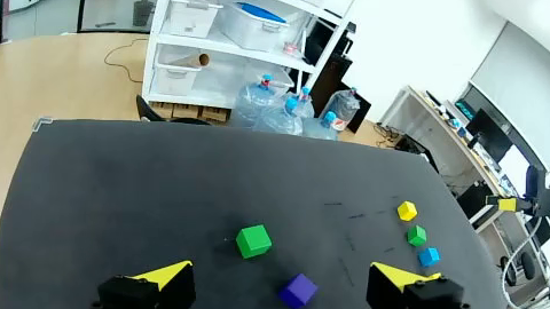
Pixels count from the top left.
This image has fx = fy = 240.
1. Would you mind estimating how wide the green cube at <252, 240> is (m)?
Maybe 0.038 m.
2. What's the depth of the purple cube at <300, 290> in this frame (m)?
Roughly 0.259 m.
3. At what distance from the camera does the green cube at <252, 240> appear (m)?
0.280 m or so.
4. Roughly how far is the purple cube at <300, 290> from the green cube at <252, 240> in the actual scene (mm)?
My estimate is 82 mm.
